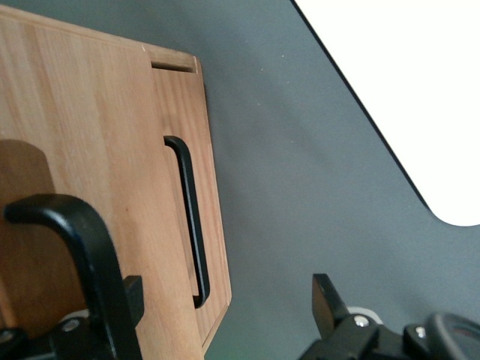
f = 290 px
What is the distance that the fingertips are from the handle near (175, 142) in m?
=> The gap is 0.131 m.
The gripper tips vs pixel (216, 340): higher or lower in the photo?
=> In the photo, the gripper tips appear higher than pixel (216, 340).
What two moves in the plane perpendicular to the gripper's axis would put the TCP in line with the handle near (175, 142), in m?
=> Go 0.048 m left and 0.073 m up.
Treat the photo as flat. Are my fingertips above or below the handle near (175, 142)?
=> In the photo, the fingertips are below the handle near (175, 142).
